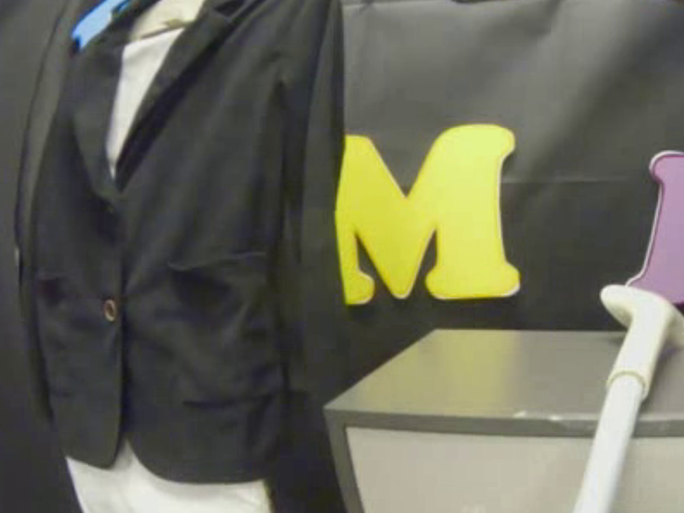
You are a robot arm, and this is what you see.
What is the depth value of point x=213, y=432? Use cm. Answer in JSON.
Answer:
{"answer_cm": 51}
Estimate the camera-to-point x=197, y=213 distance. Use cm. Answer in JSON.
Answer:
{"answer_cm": 56}
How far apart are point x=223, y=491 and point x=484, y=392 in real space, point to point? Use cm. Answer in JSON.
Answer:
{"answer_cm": 29}
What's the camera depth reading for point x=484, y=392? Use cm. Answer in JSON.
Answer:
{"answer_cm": 43}
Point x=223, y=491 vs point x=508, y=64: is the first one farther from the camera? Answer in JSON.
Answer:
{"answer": false}
